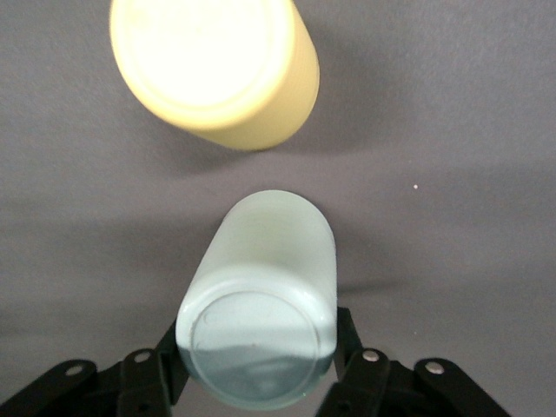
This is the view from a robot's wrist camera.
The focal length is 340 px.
(1) How far is the yellow cup at (213, 69) away from the surface at (290, 241) in inches? Tell me briefly.
Solution: Around 2.8 inches, point to point.
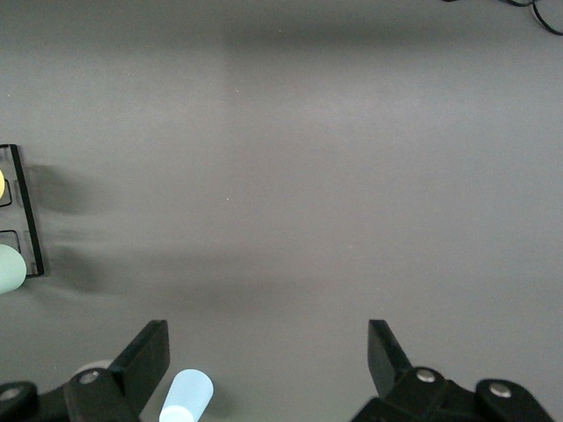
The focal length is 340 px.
(2) How far is the surface at (183, 185) away from the blue cup at (185, 397) in inches? Tell me briefly.
Solution: Around 13.7 inches, point to point.
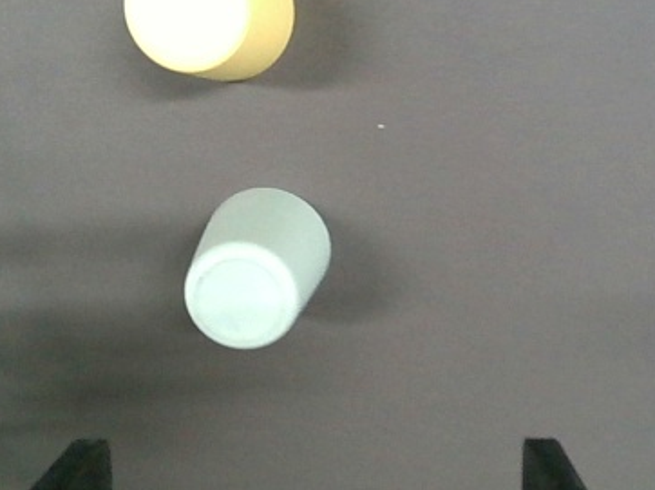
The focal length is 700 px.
(3) How far is the surface at (203, 344) away from the surface at (180, 123) in inches? Tell me briefly.
Solution: Around 5.5 inches, point to point.
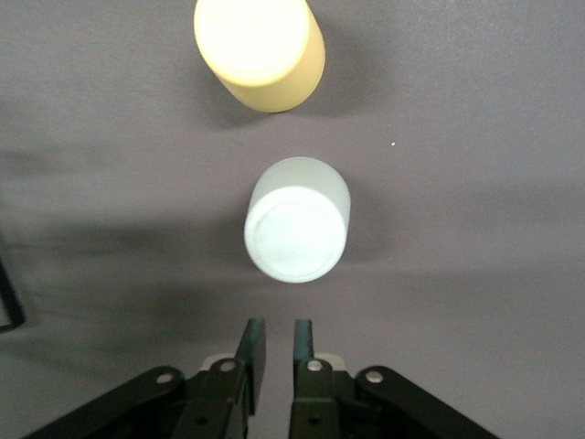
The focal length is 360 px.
(4) How far is the mint cup at (296, 220) away from the surface at (337, 141) in inches? Tell me briefly.
Solution: Around 3.9 inches, point to point.
